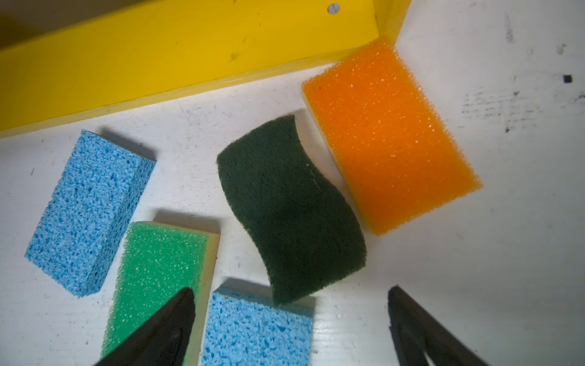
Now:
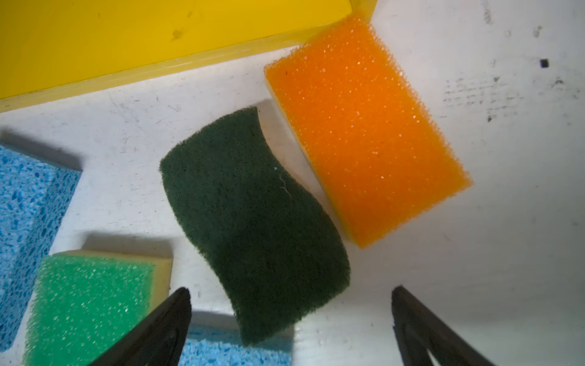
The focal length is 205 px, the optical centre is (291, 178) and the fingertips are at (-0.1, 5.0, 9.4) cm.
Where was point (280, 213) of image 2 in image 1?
[310, 200]
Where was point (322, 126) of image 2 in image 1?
[348, 131]
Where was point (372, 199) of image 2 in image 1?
[388, 194]
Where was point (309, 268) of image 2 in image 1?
[331, 247]
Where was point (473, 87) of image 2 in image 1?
[492, 100]
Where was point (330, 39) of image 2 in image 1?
[358, 60]
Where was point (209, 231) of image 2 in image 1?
[253, 211]
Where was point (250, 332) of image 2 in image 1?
[281, 294]
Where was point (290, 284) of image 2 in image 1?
[315, 259]
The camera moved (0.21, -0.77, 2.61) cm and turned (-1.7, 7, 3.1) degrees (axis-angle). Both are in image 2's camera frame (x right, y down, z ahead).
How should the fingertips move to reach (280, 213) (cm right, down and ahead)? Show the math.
Same point in image 1: (310, 200)
Lens distortion: small, but non-square pixels can throw off triangulation
Depth: about 10.9 cm
Right of the camera: about -0.6 cm
Down from the camera: about 1.7 cm
From the fingertips = (right, down, depth) - fingertips = (-0.6, 1.7, 10.9) - (-0.1, 5.0, 9.4) = (-0.5, -3.3, 1.5) cm
Between the fingers? no
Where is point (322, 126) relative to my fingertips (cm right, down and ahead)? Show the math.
Same point in image 1: (348, 131)
Lens distortion: small
Corrected for the turn = (348, 131) rotated by (1.7, -7, -3.1) degrees = (319, 124)
Disparity in x = 319 - 322 = -3 px, too small to triangulate
Depth: about 11.8 cm
Right of the camera: about 1.8 cm
Down from the camera: about -2.8 cm
From the fingertips = (right, down, depth) - fingertips = (1.8, -2.8, 11.8) - (-0.1, 5.0, 9.4) = (1.9, -7.8, 2.4) cm
Between the fingers? no
